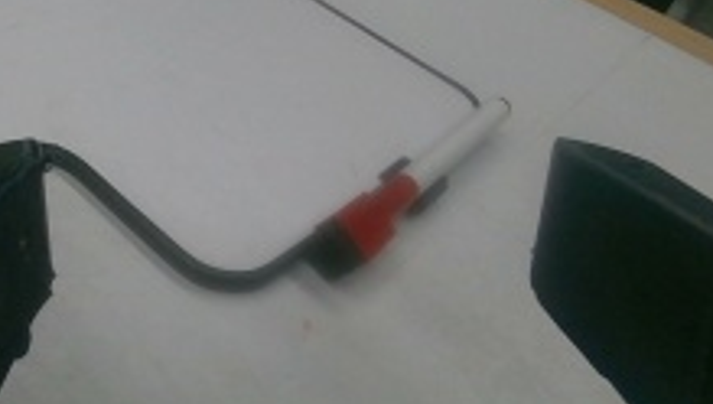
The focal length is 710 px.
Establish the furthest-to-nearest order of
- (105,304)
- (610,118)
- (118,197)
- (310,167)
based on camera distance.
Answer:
(610,118) > (310,167) > (118,197) > (105,304)

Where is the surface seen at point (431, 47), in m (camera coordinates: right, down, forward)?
(0.033, -0.072, 0.334)

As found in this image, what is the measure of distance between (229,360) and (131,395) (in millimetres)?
27

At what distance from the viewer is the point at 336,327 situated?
0.648 ft

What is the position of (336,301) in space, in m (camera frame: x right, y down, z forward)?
(-0.006, 0.028, 0.204)

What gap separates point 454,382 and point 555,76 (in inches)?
7.75

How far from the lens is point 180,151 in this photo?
22.2cm

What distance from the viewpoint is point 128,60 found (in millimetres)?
249

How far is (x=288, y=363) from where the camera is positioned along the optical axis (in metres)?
0.183

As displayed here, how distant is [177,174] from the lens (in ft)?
0.704

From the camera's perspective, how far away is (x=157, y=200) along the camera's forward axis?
20.4 cm

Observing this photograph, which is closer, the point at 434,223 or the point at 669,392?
the point at 669,392

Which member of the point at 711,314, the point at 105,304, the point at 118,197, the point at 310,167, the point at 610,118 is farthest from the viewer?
the point at 610,118

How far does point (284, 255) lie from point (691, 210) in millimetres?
133

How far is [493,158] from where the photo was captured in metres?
0.282

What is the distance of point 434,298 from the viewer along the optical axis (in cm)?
21.8

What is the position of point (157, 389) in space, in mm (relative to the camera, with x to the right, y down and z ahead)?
(-47, 45, 166)

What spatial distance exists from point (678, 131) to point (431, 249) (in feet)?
0.560

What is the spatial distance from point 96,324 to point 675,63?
1.126 feet

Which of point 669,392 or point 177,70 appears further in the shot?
point 177,70

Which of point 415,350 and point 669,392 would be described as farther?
point 415,350

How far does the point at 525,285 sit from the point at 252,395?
101 mm

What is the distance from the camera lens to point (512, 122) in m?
0.307
